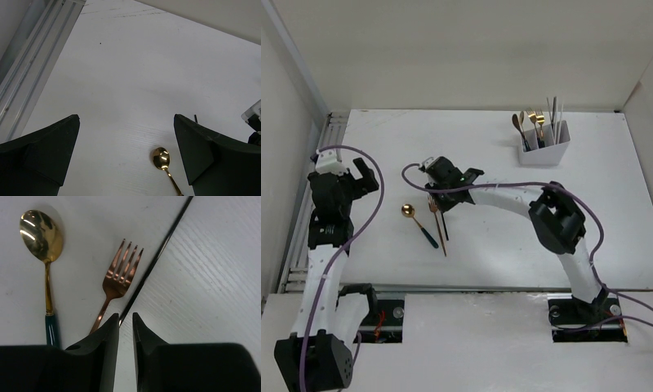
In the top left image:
**Question:** How far ahead, along the approach direction, is the spoon seen at (161, 158) from the gripper fingers?
**Answer:** 1.2 inches.

**Question:** Side offset from my fingertips to the spoon seen at (161, 158)?
**Answer:** Right by 2.6 inches.

